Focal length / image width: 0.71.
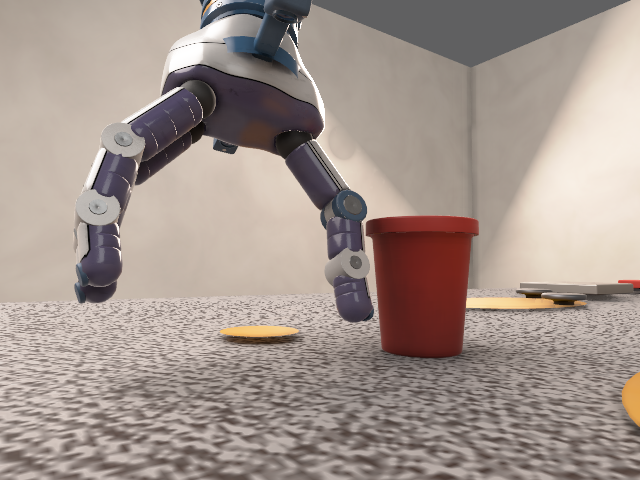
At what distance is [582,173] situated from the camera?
2.765 metres

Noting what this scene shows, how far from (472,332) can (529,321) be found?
11.6 centimetres

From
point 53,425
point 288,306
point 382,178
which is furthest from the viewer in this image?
point 382,178

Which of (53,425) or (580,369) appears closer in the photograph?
(53,425)

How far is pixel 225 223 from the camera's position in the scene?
90.17 inches

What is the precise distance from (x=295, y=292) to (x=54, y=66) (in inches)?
59.83

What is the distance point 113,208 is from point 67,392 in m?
0.076

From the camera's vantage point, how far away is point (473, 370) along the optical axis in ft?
0.752

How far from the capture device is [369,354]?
269 millimetres

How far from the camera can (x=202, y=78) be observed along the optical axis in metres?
0.226

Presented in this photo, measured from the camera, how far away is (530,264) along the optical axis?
3013 millimetres

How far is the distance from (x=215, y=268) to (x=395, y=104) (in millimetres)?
1624

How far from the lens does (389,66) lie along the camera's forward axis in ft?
9.794

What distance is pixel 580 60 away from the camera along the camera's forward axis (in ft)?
9.195

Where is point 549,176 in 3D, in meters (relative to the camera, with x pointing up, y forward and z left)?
(0.406, 2.932, -1.469)

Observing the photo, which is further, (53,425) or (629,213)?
(629,213)

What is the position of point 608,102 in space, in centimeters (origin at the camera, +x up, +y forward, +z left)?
(79.9, 266.1, -167.6)

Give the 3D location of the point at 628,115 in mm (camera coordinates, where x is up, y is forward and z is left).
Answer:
(699, 2572, -1732)

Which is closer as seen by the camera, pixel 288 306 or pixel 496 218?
pixel 288 306

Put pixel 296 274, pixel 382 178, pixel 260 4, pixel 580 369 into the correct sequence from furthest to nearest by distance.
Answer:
pixel 382 178 > pixel 296 274 > pixel 260 4 > pixel 580 369

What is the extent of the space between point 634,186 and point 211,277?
2337 millimetres

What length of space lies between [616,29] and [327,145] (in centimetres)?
179.4

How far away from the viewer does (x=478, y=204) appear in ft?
11.039
